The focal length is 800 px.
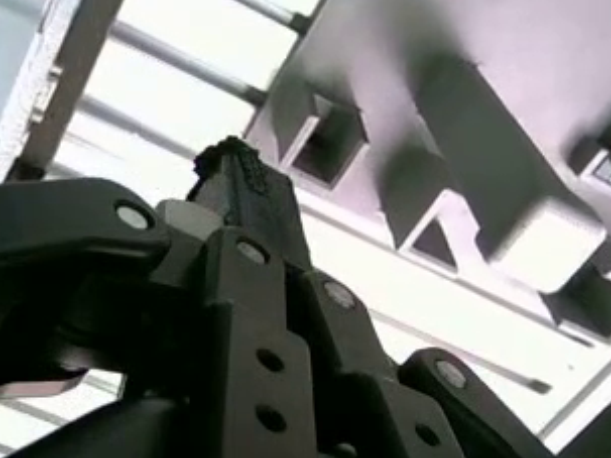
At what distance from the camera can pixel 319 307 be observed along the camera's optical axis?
124 mm

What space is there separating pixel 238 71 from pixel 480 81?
0.107 m

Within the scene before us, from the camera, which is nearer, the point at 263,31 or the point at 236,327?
the point at 236,327

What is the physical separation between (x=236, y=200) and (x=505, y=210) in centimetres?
14.4

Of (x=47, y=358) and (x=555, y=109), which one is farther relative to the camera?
(x=555, y=109)

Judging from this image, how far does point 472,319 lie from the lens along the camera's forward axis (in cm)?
46.0

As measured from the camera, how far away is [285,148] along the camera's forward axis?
35.7 cm

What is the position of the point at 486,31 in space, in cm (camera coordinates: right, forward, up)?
(7.9, 36.9, 8.7)

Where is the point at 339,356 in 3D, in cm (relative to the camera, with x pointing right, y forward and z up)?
(0.5, 11.3, -1.8)

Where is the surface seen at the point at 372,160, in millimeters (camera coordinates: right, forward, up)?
(31, 397, 33)

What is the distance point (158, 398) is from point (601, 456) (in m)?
1.791

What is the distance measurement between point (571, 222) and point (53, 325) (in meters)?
0.189

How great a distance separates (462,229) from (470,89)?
0.091m

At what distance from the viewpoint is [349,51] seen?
1.207ft

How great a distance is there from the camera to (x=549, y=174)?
0.900ft

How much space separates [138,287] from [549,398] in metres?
0.428

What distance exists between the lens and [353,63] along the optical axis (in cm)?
37.1

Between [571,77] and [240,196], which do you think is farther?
[571,77]

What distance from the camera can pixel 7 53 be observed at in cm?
18.8

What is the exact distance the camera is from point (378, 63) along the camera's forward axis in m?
0.372

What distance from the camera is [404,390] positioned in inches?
4.21

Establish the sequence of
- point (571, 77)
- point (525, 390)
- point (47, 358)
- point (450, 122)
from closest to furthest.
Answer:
point (47, 358), point (450, 122), point (571, 77), point (525, 390)

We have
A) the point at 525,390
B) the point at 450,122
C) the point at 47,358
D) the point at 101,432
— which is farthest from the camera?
the point at 525,390
